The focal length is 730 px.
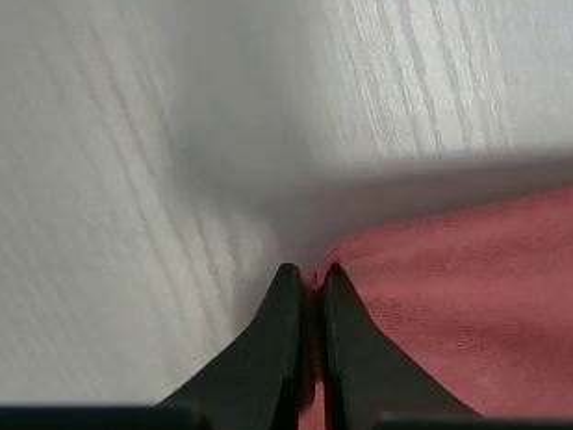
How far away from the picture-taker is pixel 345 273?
0.149 m

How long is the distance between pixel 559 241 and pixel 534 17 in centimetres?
4.7

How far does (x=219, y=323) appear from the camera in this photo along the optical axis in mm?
168

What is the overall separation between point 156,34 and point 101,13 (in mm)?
10

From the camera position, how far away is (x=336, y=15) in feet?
0.440

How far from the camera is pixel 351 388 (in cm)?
8.5

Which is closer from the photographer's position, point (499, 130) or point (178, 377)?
point (499, 130)

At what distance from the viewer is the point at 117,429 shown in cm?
3.4

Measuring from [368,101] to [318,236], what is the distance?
0.032 meters

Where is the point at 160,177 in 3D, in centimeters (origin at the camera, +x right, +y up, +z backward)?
(-2.5, 0.8, -14.9)

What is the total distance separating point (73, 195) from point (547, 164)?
9.9 cm

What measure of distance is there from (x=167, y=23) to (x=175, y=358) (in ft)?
0.260

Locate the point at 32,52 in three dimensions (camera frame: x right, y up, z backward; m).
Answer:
(-0.047, 0.030, -0.136)

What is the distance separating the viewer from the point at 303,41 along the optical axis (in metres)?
0.136

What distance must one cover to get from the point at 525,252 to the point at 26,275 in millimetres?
107

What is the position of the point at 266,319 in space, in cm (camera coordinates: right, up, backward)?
(-0.3, -1.6, -11.3)

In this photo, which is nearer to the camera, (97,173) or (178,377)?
(97,173)

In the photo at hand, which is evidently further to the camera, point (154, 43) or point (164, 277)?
point (164, 277)

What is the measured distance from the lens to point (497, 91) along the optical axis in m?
0.143

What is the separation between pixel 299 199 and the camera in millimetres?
153

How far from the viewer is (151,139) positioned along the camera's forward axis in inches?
5.71
